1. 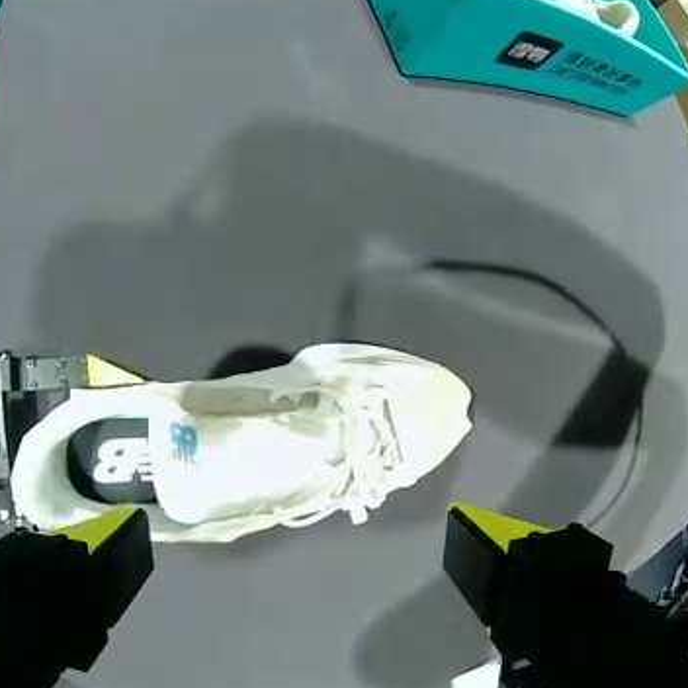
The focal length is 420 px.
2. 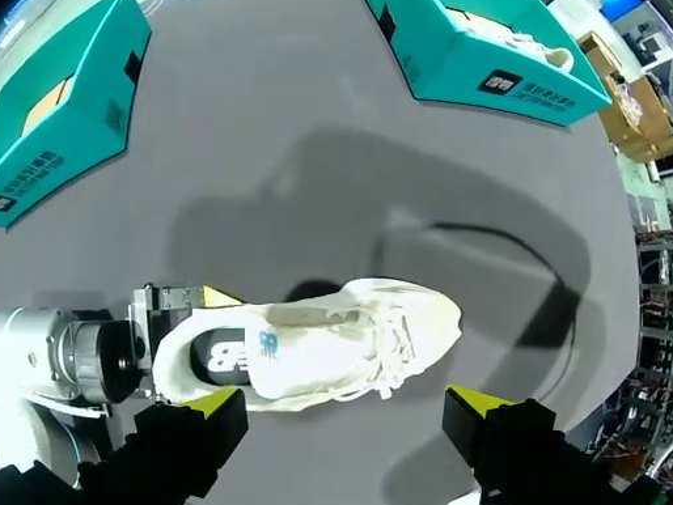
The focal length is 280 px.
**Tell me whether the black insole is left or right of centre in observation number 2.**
left

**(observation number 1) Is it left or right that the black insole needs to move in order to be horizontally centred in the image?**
right

